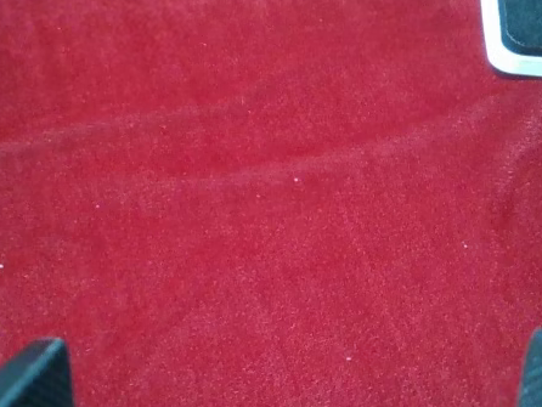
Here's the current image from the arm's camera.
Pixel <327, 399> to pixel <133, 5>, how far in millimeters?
Approx. 284 millimetres.
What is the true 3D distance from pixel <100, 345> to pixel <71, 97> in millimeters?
Approx. 159 millimetres.
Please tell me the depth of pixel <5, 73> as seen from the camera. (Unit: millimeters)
Approx. 455 millimetres.
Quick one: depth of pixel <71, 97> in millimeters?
Approx. 448 millimetres.
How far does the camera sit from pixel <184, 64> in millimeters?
Approx. 464 millimetres.
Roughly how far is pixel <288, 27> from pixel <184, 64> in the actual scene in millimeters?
Approx. 75 millimetres.
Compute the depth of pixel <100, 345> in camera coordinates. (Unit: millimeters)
Approx. 372 millimetres.
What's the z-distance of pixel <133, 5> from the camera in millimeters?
Approx. 488 millimetres.
